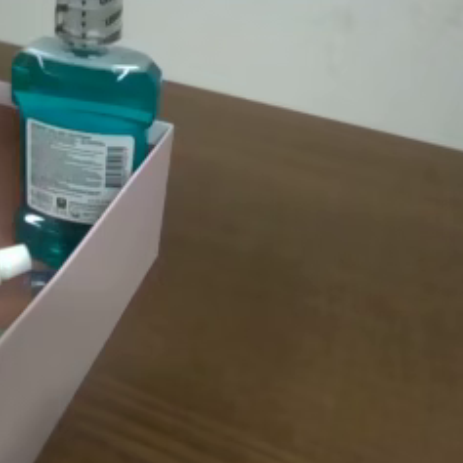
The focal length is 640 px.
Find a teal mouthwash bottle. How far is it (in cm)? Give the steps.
Pixel: (83, 81)
Edges: (20, 115), (155, 115)
Size in pixels = 155 − 20 = 135 px
Actual size ≈ 7.1 cm
Depth = focal length × actual size / size in pixels = 640 × 7.1 / 135 = 33.7 cm
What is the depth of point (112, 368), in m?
0.317
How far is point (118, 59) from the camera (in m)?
0.316
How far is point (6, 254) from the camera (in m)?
0.360
